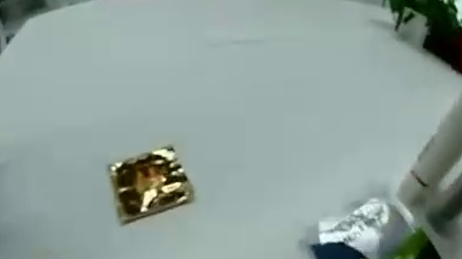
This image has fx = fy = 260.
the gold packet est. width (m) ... 0.06
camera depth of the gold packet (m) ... 0.21
